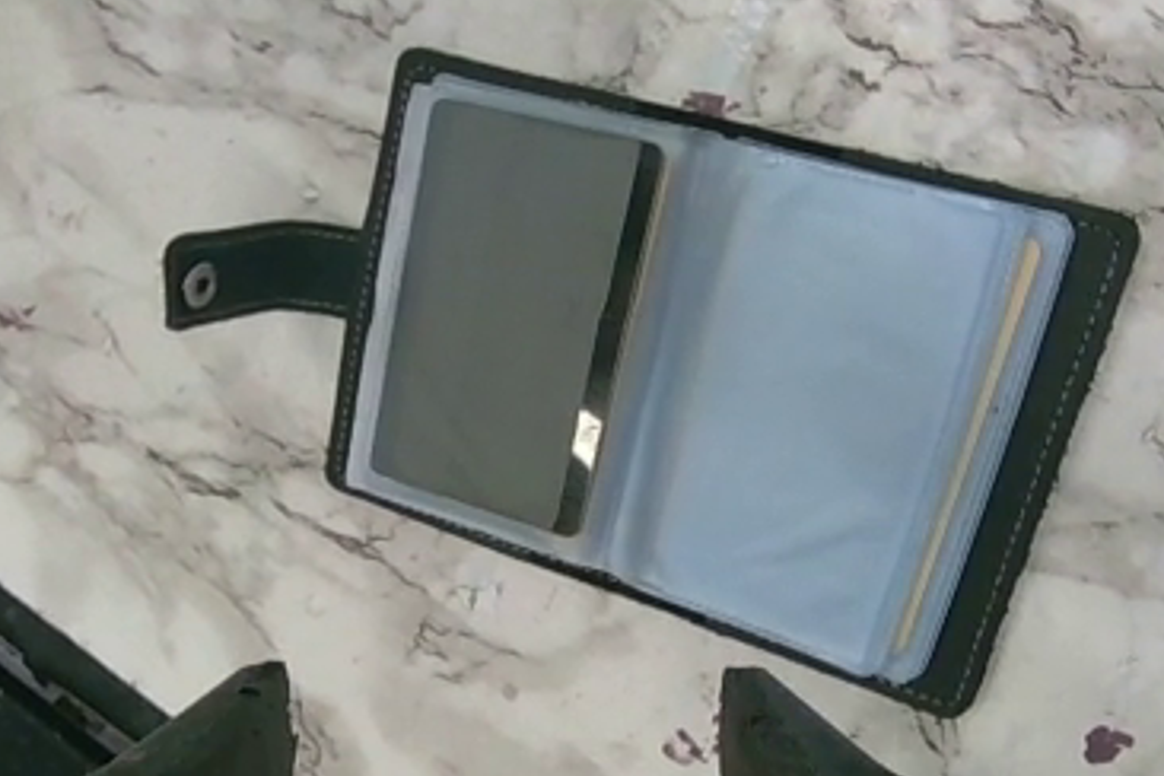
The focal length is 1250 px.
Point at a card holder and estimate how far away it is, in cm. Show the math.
Location: (742, 376)
Endpoints: (367, 225), (1051, 473)
Size in the image = √((1051 - 367)² + (473 - 225)²) = 728 px
Real size ≈ 15.6 cm
Distance = focal length · real size / size in the image = 1250 · 15.6 / 728 = 26.8 cm
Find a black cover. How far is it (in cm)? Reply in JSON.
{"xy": [262, 265], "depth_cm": 28.0}
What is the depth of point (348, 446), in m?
0.300
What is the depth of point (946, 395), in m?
0.236
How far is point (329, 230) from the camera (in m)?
0.289
